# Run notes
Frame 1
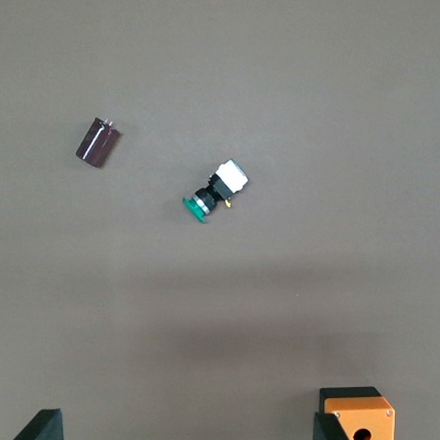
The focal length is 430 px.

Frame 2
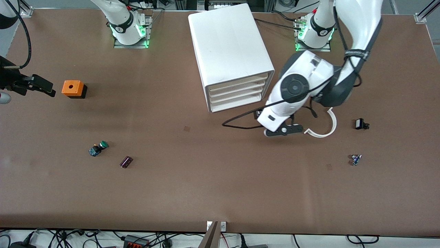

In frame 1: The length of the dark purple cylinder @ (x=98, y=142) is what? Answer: 5.6 centimeters.
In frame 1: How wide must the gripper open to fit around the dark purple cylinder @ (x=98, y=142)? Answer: 3.4 centimeters.
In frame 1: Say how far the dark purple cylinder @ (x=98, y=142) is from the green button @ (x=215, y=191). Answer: 14.8 centimeters.
